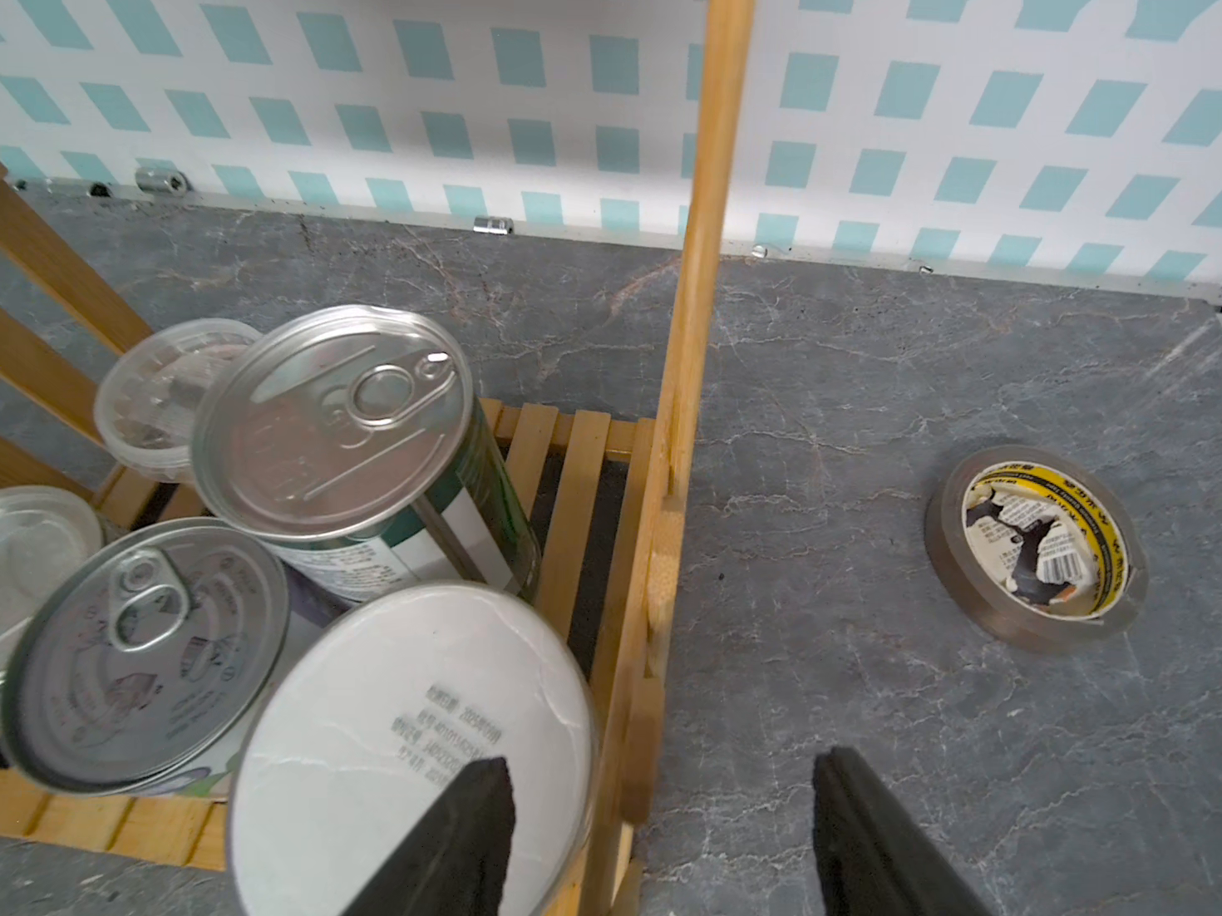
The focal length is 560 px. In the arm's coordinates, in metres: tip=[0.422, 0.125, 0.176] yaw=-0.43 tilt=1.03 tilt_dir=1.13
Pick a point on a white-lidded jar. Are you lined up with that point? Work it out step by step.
White-lidded jar: at (410, 742)
Where the gripper would land if lowered vertically: (653, 839)
Gap right in the picture ≈ -0.063 m
Gap up in the picture ≈ 0.015 m
Picture right, in the arm's axes = (cos(yaw), sin(yaw)) = (cos(-0.43), sin(-0.43)) = (0.909, -0.417)
Picture up, in the arm's axes = (-sin(yaw), cos(yaw)) = (0.417, 0.909)
Move = gap right · picture right + gap up · picture up = -0.063 · (0.909, -0.417) + 0.015 · (0.417, 0.909) = (-0.051, 0.040) m
New position = tip + move = (0.422, 0.125) + (-0.051, 0.040) = (0.371, 0.165) m
Length of the move = √((-0.051)² + 0.040²) = 0.065 m
Lined up (within 0.02 m)? 0.065 ≥ 0.02, so no
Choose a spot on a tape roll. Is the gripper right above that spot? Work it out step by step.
Tape roll: at (1038, 560)
Where the gripper would land if lowered vertically: (653, 839)
Gap right in the picture ≈ 0.200 m
Gap up in the picture ≈ 0.119 m
Picture right, in the arm's axes = (cos(yaw), sin(yaw)) = (cos(-0.43), sin(-0.43)) = (0.909, -0.417)
Picture up, in the arm's axes = (-sin(yaw), cos(yaw)) = (0.417, 0.909)
Move = gap right · picture right + gap up · picture up = 0.200 · (0.909, -0.417) + 0.119 · (0.417, 0.909) = (0.231, 0.025) m
New position = tip + move = (0.422, 0.125) + (0.231, 0.025) = (0.653, 0.150) m
Length of the move = √(0.231² + 0.025²) = 0.232 m
Lined up (within 0.02 m)? 0.232 ≥ 0.02, so no
